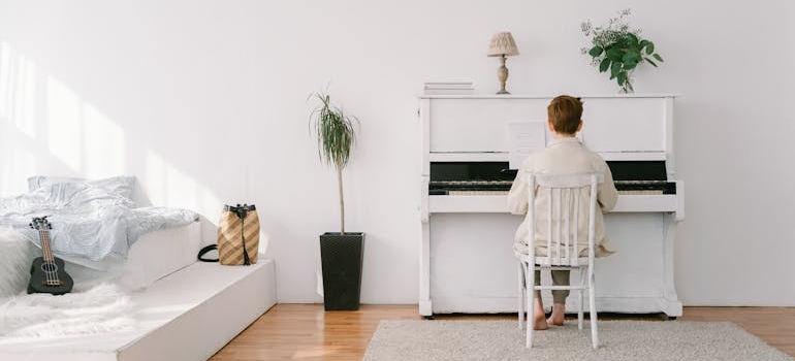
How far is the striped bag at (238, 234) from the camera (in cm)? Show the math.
Edges: (238, 204), (238, 266)
Physical size: about 38.4 cm
Size in pixels = 266 - 204 = 62 px
Focal length: about 710 px
Distance from the camera = focal length * physical size / size in pixels = 710 * 38.4 / 62 = 439.7 cm
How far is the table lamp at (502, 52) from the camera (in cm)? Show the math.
Edges: (494, 34), (509, 94)
Physical size: about 37.7 cm
Size in pixels = sqrt((509 - 494)^2 + (94 - 34)^2) = 62 px
Distance from the camera = focal length * physical size / size in pixels = 710 * 37.7 / 62 = 431.7 cm
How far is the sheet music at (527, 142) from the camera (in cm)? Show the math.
Edges: (517, 121), (517, 169)
Physical size: about 27.8 cm
Size in pixels = 169 - 121 = 48 px
Distance from the camera = focal length * physical size / size in pixels = 710 * 27.8 / 48 = 411.2 cm
